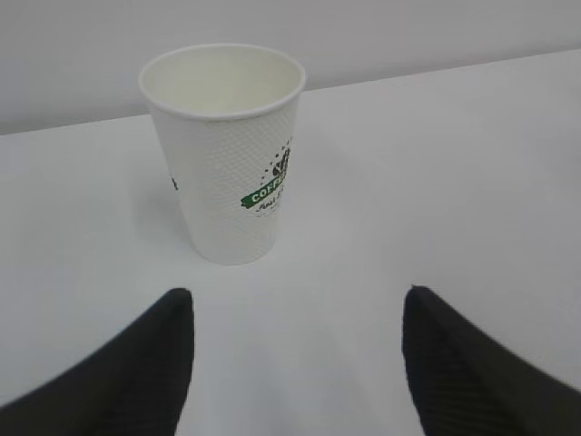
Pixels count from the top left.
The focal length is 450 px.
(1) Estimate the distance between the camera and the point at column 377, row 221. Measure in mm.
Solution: 326
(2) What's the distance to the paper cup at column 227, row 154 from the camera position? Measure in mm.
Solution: 219
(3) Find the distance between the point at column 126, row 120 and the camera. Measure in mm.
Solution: 424
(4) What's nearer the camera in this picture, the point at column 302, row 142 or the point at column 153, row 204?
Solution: point at column 153, row 204
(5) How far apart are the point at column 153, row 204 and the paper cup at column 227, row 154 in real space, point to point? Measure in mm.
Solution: 135
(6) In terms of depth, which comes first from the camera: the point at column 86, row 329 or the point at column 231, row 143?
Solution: point at column 231, row 143
